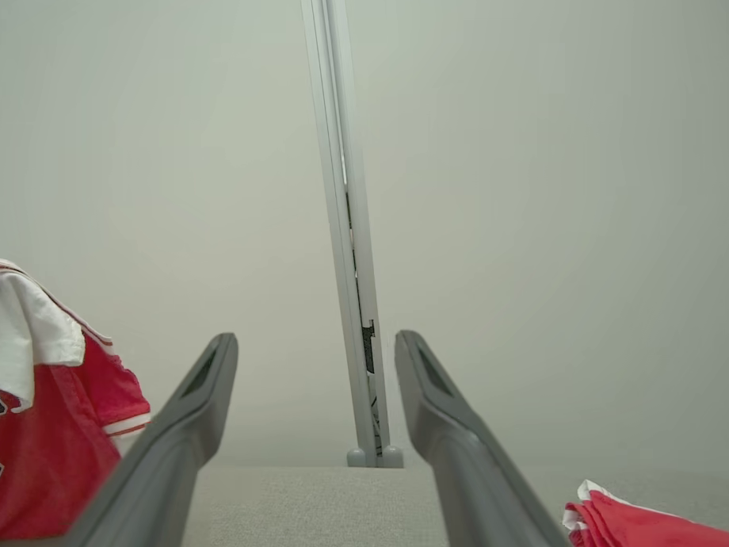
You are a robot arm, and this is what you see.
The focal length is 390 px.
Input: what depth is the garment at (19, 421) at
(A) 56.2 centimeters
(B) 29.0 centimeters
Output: (B)
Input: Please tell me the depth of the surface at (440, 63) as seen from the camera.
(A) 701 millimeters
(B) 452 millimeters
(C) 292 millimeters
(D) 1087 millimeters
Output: (A)
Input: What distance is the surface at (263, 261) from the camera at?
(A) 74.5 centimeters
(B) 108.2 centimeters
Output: (A)
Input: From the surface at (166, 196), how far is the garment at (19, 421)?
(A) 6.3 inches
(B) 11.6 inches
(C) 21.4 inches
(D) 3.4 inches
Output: (C)
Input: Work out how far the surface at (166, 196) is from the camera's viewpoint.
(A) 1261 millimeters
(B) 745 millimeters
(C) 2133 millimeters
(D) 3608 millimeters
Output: (B)
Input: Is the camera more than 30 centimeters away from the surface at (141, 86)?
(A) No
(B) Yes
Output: (B)
